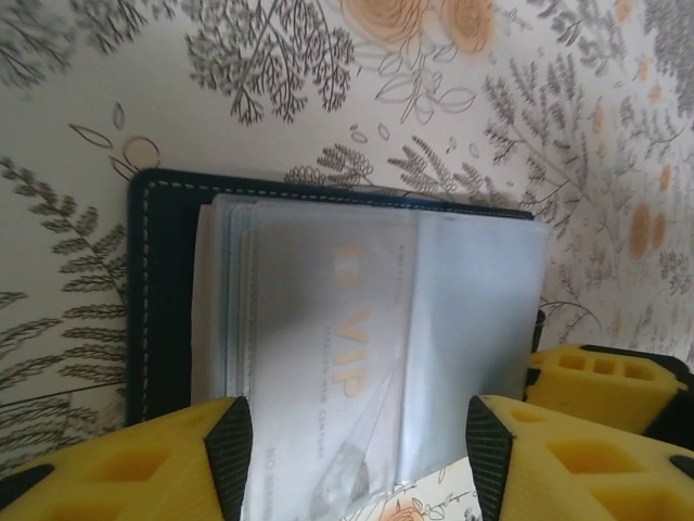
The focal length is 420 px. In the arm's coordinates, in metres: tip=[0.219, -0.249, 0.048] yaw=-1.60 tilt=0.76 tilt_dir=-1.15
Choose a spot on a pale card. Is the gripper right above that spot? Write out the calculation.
Pale card: pixel (336, 358)
Spot straight below the gripper: (301, 383)
Gap right in the image ~ 0.011 m
Gap up in the image ~ 0.004 m
Image right, in the arm's axes = (cos(yaw), sin(yaw)) = (cos(-1.60), sin(-1.60)) = (-0.029, -1.000)
Image up, in the arm's axes = (-sin(yaw), cos(yaw)) = (1.000, -0.029)
Move = gap right * image right + gap up * image up = 0.011 * (-0.029, -1.000) + 0.004 * (1.000, -0.029) = (0.004, -0.011) m
New position = tip + move = (0.219, -0.249) + (0.004, -0.011) = (0.223, -0.260) m
Distance to move = sqrt(0.004**2 + (-0.011)**2) = 0.012 m
Lined up (within 0.02 m)? 0.012 < 0.02, so yes
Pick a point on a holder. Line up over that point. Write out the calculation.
Holder: pixel (163, 293)
Spot straight below the gripper: (301, 383)
Gap right in the image ~ -0.030 m
Gap up in the image ~ 0.028 m
Image right, in the arm's axes = (cos(yaw), sin(yaw)) = (cos(-1.60), sin(-1.60)) = (-0.029, -1.000)
Image up, in the arm's axes = (-sin(yaw), cos(yaw)) = (1.000, -0.029)
Move = gap right * image right + gap up * image up = -0.030 * (-0.029, -1.000) + 0.028 * (1.000, -0.029) = (0.029, 0.029) m
New position = tip + move = (0.219, -0.249) + (0.029, 0.029) = (0.248, -0.220) m
Distance to move = sqrt(0.029**2 + 0.029**2) = 0.041 m
Already lined up (within 0.02 m)? 0.041 >= 0.02, so no
